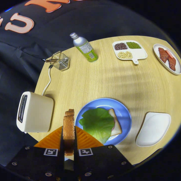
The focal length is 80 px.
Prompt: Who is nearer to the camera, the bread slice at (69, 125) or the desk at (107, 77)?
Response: the bread slice

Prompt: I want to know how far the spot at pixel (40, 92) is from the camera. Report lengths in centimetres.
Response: 53.5 cm

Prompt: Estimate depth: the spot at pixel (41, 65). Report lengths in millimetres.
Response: 921 mm

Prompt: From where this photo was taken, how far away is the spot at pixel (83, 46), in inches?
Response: 12.0 in

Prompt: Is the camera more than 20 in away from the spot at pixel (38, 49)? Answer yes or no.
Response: yes

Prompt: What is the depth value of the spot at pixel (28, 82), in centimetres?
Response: 82.2 cm

